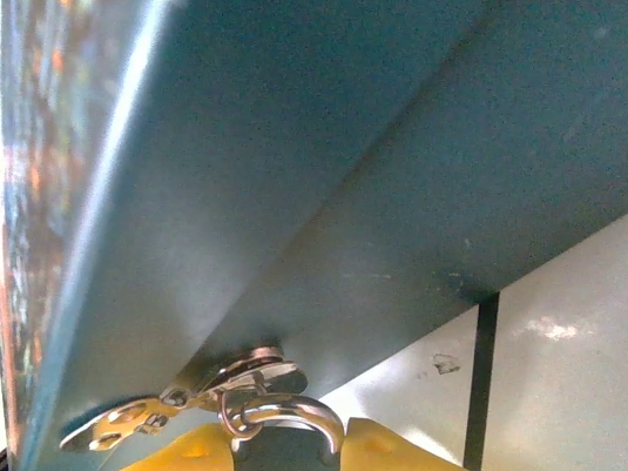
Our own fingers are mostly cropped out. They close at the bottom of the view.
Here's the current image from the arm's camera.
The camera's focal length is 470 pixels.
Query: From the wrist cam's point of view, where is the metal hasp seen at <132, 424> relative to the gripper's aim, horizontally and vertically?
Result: 28 mm left / 11 mm up
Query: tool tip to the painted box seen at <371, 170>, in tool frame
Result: 7 mm right / 62 mm up / 22 mm back
